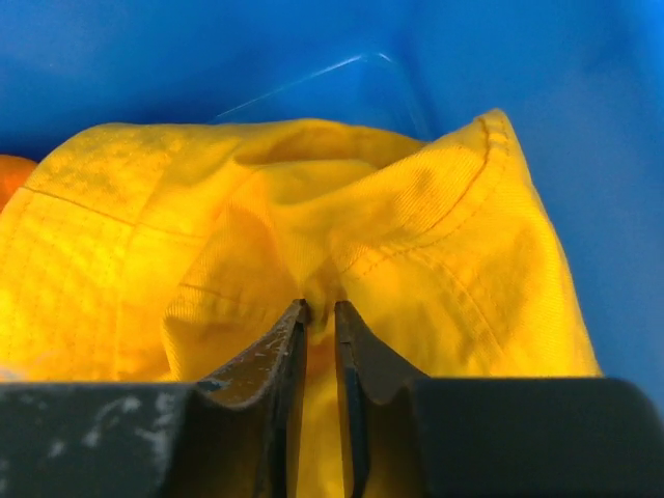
> Which direction and how far sideways to align the fingertips with the blue bin at (573,67)? Tell me briefly.
Probably 68 millimeters right.
> Distance from the jaw tips to the blue bin at (573,67) along the approach axis? Tell me briefly.
26 millimeters ahead.
